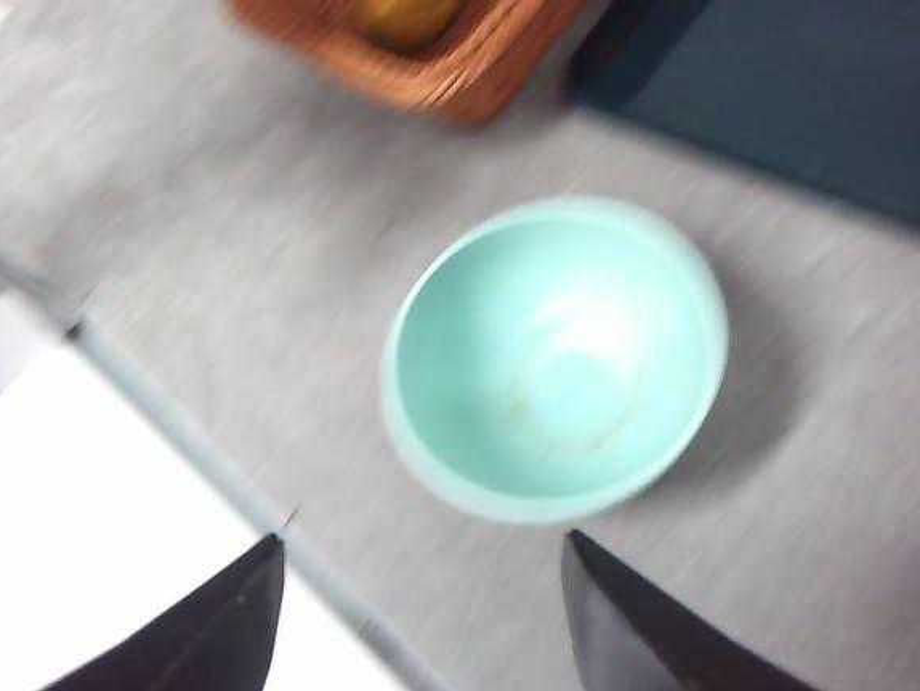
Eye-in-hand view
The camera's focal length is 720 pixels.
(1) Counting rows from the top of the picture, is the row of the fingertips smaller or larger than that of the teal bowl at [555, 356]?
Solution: larger
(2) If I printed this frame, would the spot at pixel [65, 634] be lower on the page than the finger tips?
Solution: yes
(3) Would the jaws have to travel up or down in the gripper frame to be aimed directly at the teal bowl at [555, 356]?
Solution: down
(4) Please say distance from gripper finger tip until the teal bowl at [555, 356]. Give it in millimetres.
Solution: 201 mm
